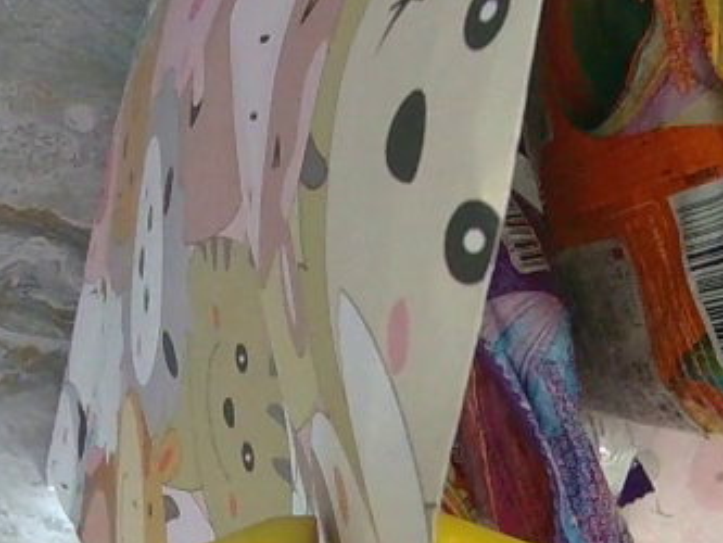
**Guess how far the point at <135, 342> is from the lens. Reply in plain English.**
Measured from the camera, the point at <135, 342> is 18.9 cm away.

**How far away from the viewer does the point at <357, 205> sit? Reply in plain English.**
The camera is separated from the point at <357, 205> by 8.2 cm.

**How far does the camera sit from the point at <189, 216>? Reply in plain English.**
In camera coordinates, the point at <189, 216> has a depth of 15.3 cm.

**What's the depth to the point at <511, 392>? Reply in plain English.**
The camera sees the point at <511, 392> at a depth of 16.4 cm.

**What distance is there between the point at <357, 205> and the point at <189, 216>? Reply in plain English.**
The Euclidean distance from the point at <357, 205> to the point at <189, 216> measures 7.8 cm.

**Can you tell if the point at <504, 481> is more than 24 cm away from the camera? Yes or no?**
no

